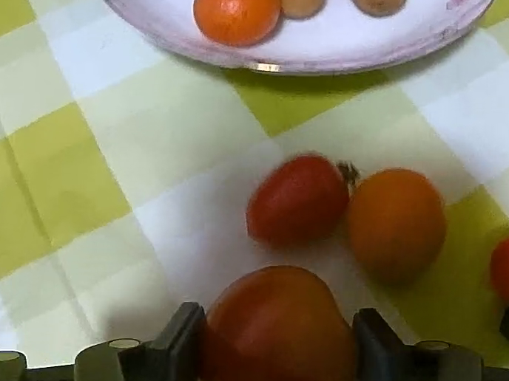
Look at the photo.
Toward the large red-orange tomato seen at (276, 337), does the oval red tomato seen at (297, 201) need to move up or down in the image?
down

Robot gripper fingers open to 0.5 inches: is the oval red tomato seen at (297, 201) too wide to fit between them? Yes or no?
yes

